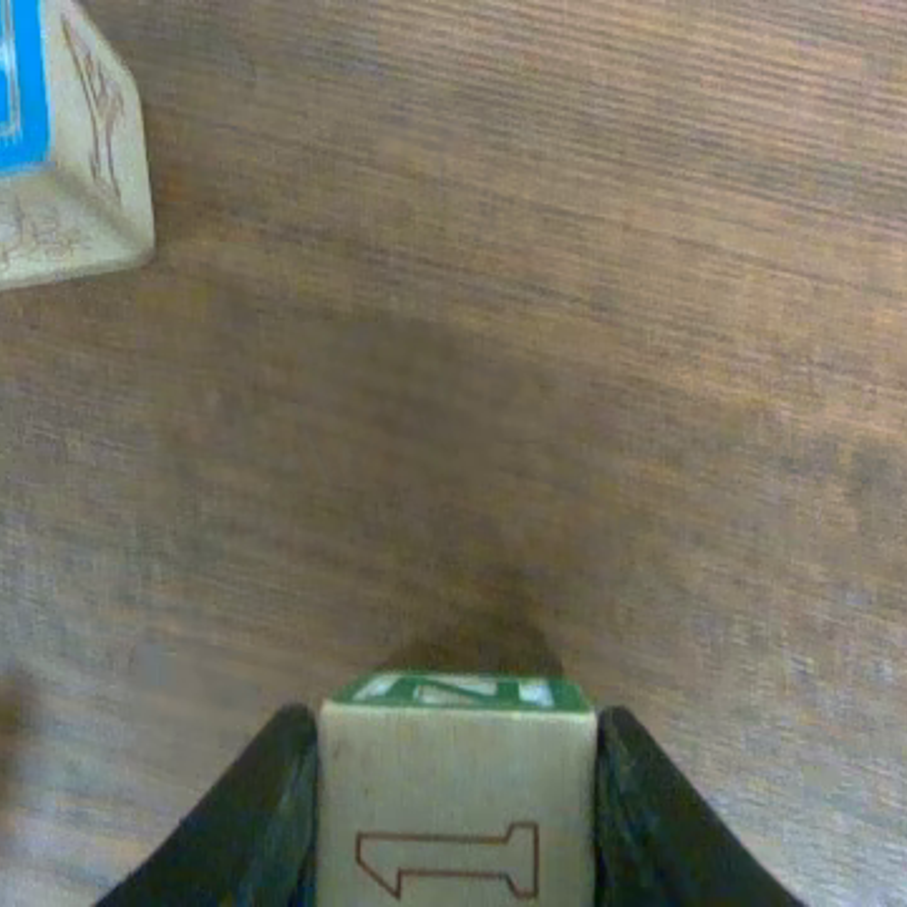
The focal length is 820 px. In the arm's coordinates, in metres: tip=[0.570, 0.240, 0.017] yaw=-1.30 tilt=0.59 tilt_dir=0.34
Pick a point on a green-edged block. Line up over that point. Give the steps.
Green-edged block: at (454, 840)
Spot straight below the gripper: (449, 750)
Offset right in the picture ≈ 0.001 m
Offset up in the picture ≈ -0.007 m
Picture right, in the arm's axes = (cos(yaw), sin(yaw)) = (cos(-1.30), sin(-1.30)) = (0.267, -0.964)
Picture up, in the arm's axes = (-sin(yaw), cos(yaw)) = (0.964, 0.267)
Move = offset right × picture right + offset up × picture up = 0.001 × (0.267, -0.964) + (-0.007) × (0.964, 0.267) = (-0.006, -0.003) m
New position = tip + move = (0.570, 0.240) + (-0.006, -0.003) = (0.564, 0.237) m
Length of the move = √((-0.006)² + (-0.003)²) = 0.007 m
Lined up to begin with (within 0.02 m)? 0.007 < 0.02, so yes
